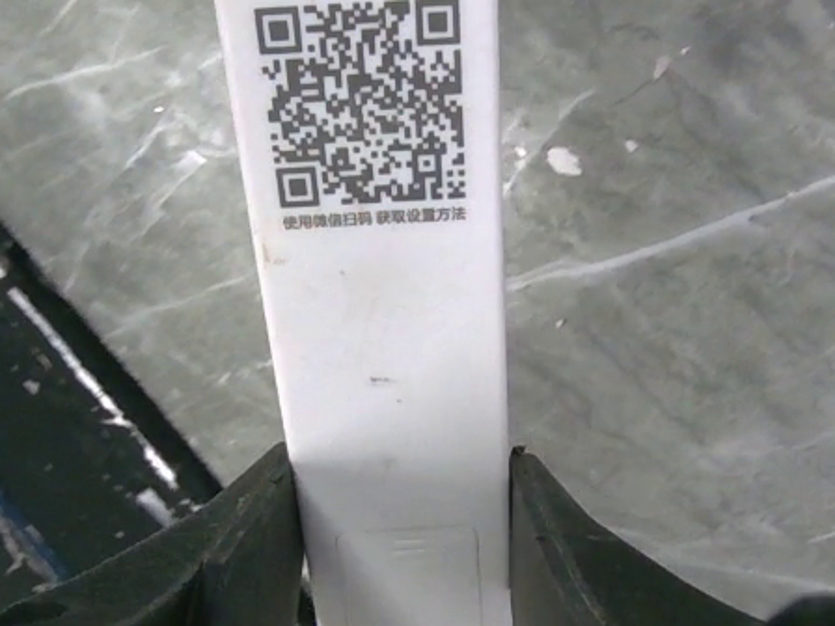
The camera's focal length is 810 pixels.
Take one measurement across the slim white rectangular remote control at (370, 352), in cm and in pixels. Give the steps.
Real span: about 3.4 cm
Edge pixels: (274, 359), (503, 344)
Span in the image = sqrt((503 - 274)^2 + (359 - 344)^2) = 229 px
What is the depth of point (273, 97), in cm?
10.2
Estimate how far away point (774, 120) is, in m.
0.171
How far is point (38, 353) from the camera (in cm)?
24.7
